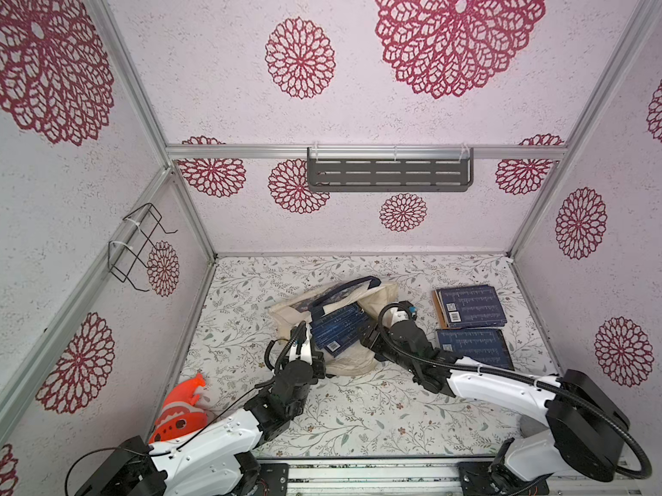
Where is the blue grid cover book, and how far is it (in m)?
(479, 306), 1.014 m
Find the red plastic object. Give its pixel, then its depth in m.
(180, 416), 0.766 m
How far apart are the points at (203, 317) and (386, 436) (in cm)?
68.7
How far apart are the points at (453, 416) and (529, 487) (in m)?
0.255
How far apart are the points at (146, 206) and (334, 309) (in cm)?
56.4
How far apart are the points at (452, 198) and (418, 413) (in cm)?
71.1
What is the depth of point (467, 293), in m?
1.040
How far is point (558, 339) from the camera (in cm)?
103.8
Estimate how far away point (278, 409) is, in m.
0.639
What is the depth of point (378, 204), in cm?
112.2
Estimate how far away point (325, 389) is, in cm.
90.4
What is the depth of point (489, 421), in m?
0.847
